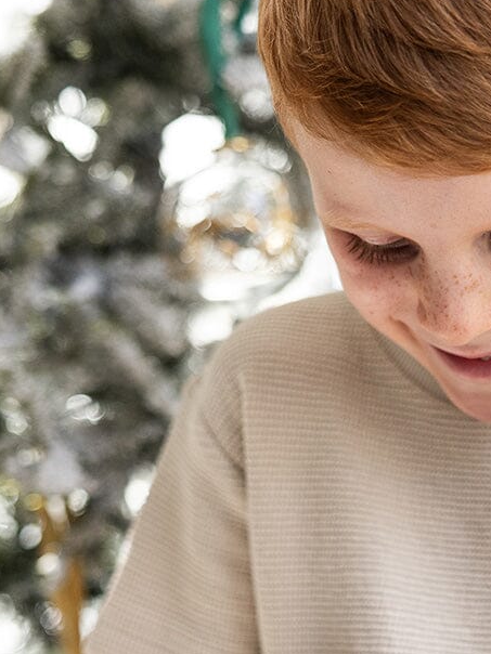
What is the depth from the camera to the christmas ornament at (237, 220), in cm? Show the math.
Edge pixels: (224, 143), (273, 293)
True size across the view ≈ 14.3 cm
Apparent size = √((273 - 224)² + (293 - 143)²) = 158 px
Focal length ≈ 1490 px
Distance = focal length · true size / apparent size = 1490 · 14.3 / 158 = 134.9 cm
